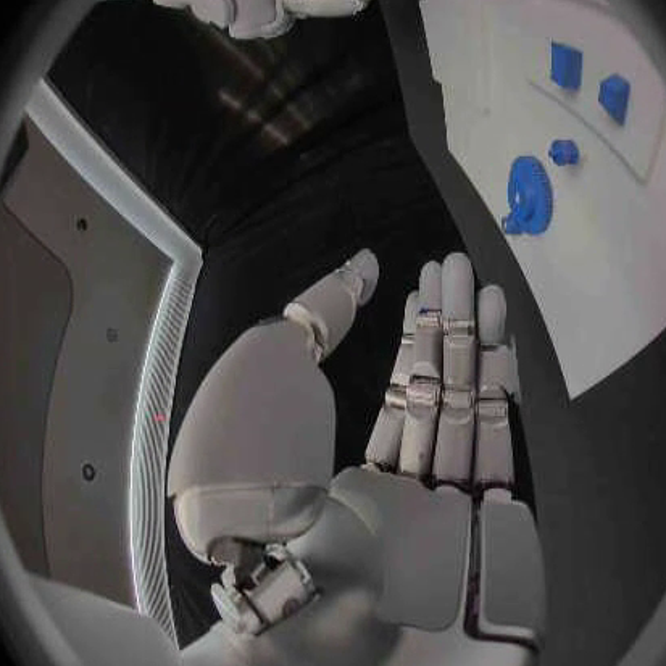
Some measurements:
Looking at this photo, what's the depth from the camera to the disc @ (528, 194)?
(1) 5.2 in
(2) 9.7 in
1

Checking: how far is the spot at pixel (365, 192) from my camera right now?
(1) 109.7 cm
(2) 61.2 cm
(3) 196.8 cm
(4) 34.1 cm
1

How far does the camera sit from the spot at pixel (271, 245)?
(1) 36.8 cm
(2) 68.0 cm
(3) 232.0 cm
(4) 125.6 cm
4

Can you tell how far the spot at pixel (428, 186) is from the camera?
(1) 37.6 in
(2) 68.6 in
1

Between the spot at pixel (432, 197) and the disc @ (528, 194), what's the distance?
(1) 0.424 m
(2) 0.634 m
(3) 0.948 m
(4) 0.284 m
3

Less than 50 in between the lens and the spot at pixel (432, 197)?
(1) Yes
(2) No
1

